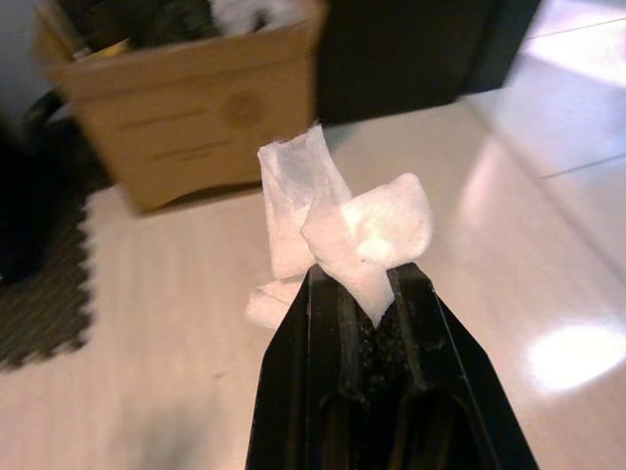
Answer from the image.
Relative to the camera, the surface at (559, 257) sits at a depth of 87 cm.
The distance between the lens and the surface at (533, 288) is 83 cm.
The z-distance from the camera to the surface at (185, 291) is 84 cm.
Looking through the camera, the surface at (206, 328) is about 80 cm away.
The surface at (124, 314) lies at roughly 82 cm from the camera.
